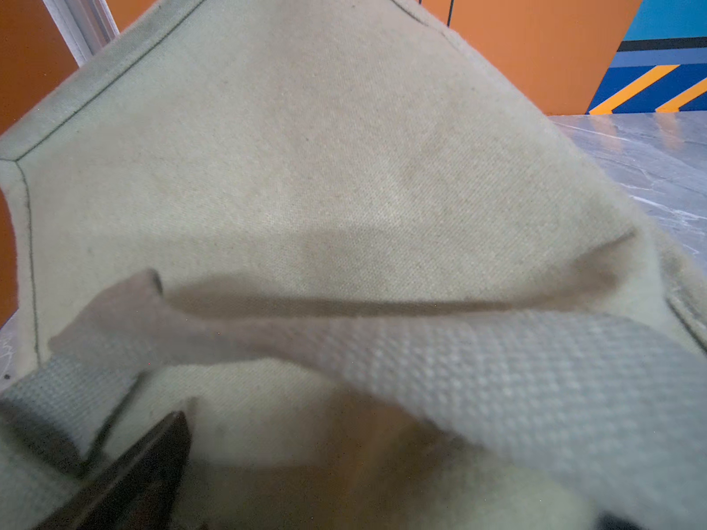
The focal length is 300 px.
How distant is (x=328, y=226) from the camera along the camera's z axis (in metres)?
0.10

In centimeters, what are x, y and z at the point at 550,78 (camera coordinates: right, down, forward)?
(24.2, -21.7, 38.0)

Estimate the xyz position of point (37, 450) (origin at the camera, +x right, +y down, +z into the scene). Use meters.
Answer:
(-0.085, 0.047, 0.074)

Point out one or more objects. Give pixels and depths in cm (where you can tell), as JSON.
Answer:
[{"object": "strap", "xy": [515, 376]}, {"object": "bag fabric", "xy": [307, 184], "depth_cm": 10.4}]

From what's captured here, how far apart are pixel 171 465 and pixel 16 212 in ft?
0.42

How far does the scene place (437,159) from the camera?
9.7 cm

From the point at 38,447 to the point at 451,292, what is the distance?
11.9 cm

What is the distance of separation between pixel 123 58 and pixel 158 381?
0.451ft

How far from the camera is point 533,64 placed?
369mm

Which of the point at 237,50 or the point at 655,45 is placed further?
the point at 655,45

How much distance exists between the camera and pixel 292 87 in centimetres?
11.7

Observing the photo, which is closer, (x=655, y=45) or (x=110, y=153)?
(x=110, y=153)

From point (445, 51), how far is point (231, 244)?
10.4 centimetres

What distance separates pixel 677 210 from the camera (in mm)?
297

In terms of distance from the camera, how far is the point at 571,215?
86 millimetres

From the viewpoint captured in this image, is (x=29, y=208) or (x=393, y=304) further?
(x=29, y=208)

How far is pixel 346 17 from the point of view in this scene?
0.12 metres

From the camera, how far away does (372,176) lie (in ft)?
0.33
